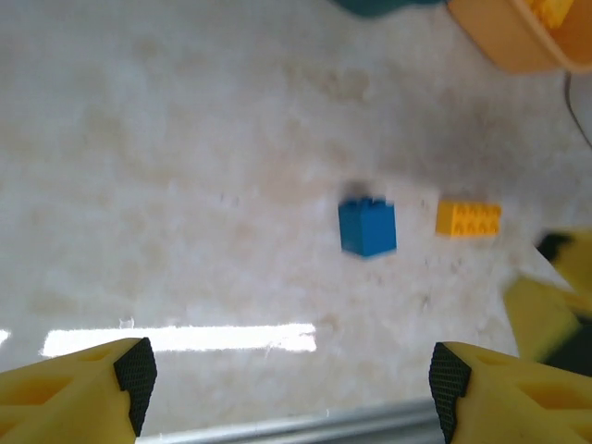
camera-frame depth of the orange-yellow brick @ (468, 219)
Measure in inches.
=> 13.2 in
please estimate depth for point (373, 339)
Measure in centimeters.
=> 33.2 cm
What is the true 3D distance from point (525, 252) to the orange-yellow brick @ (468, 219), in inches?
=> 5.2 in
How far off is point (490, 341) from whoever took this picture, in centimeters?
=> 40.5 cm
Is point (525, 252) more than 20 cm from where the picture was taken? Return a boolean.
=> True
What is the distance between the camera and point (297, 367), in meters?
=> 0.301 m
